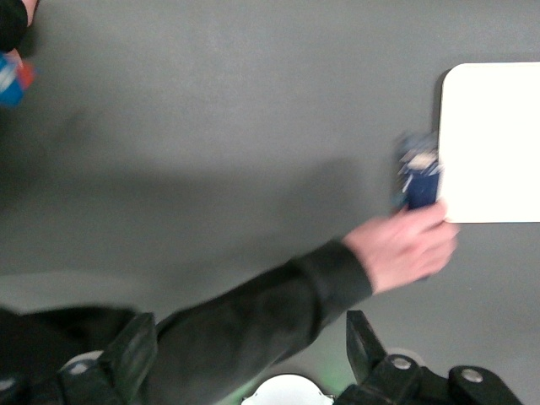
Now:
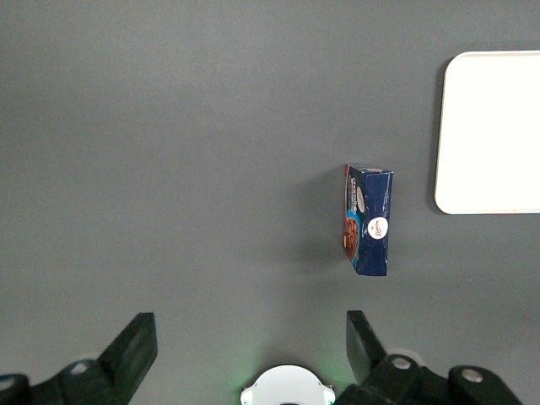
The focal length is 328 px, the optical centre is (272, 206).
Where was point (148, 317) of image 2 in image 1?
on the gripper
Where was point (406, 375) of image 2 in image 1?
on the gripper
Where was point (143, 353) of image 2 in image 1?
on the gripper
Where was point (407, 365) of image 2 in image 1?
on the gripper
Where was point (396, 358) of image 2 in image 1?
on the gripper
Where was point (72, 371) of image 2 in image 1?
on the gripper
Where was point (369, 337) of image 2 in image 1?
on the gripper
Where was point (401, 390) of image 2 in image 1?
on the gripper
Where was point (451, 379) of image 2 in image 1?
on the gripper
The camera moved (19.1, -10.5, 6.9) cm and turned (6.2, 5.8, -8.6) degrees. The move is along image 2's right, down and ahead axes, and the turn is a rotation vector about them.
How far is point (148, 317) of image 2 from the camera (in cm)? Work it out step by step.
In image 1: it moves with the camera, so can't triangulate
Estimated depth ≈ 14.3 cm
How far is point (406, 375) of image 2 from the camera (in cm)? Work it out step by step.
In image 1: it moves with the camera, so can't triangulate
Estimated depth ≈ 9.7 cm
